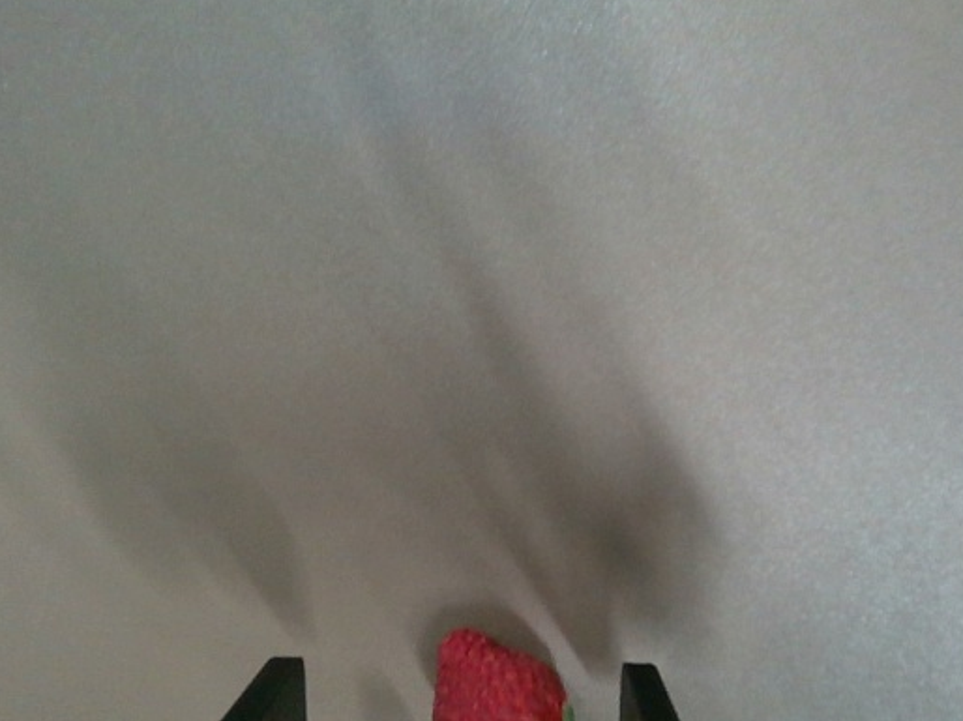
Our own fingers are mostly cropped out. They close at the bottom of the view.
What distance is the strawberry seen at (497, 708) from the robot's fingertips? 14 millimetres.
